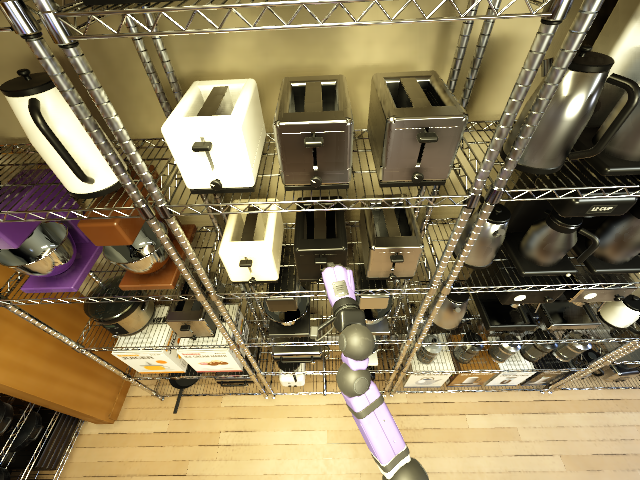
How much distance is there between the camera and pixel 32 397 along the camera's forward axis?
1.48 meters

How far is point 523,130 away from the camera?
1.924 feet

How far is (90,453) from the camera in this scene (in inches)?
73.51

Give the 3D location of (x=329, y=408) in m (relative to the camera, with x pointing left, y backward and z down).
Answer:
(-0.064, -1.983, 1.134)

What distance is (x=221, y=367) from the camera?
1631 millimetres

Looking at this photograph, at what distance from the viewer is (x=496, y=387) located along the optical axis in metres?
2.03

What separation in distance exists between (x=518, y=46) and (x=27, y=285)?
5.715 ft

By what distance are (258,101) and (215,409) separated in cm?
202.6

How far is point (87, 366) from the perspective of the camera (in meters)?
1.77

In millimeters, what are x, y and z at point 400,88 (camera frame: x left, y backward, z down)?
(-199, -730, -375)

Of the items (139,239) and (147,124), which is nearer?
(147,124)

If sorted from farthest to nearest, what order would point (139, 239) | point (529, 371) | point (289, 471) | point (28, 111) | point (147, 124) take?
point (289, 471) > point (529, 371) > point (139, 239) > point (147, 124) > point (28, 111)

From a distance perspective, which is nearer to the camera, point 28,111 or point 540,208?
point 28,111

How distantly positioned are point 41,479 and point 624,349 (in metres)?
3.22

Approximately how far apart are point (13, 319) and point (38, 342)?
0.608 feet

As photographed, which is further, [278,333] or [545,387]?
[545,387]

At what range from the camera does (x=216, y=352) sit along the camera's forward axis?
1469 millimetres

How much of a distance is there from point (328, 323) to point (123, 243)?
651 millimetres

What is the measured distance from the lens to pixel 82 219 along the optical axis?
2.450 ft

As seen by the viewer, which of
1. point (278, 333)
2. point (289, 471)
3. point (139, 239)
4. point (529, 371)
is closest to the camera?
point (139, 239)

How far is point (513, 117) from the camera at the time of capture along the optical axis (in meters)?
0.56

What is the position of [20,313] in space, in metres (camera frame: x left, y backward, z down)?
(1.141, -1.123, 0.280)

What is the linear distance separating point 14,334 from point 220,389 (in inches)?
46.80
